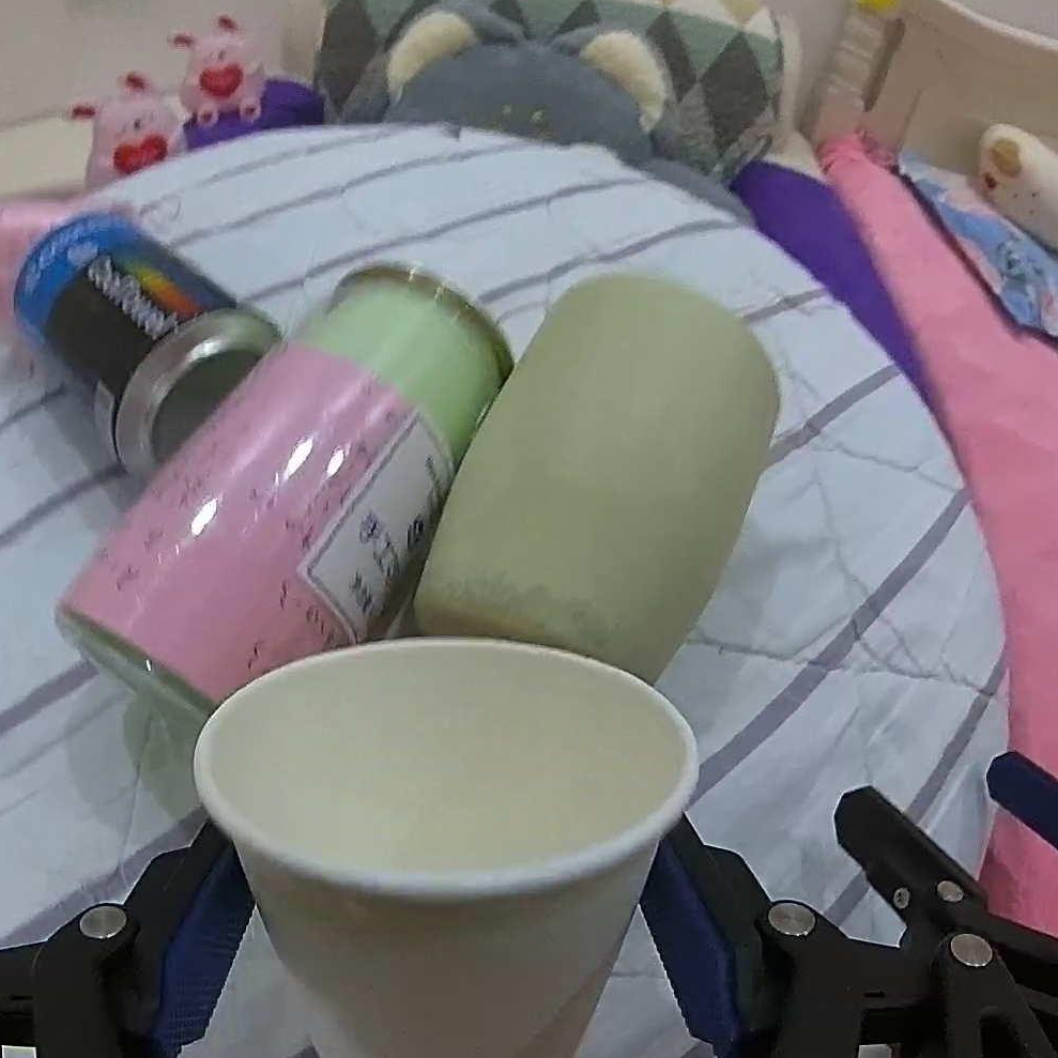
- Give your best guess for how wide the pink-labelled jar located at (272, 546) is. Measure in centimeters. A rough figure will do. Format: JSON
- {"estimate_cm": 6}
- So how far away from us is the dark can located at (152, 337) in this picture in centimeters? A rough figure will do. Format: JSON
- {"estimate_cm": 16}
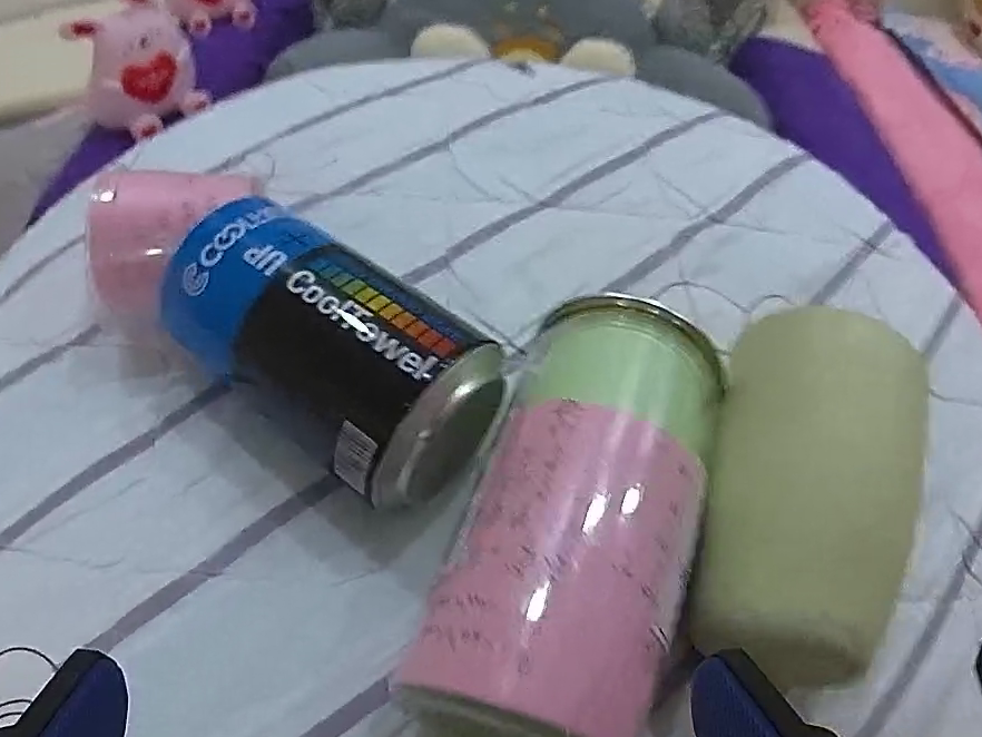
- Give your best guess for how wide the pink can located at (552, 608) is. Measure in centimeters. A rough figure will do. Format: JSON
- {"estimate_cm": 6}
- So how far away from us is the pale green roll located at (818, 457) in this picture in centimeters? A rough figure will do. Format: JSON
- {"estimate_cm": 17}
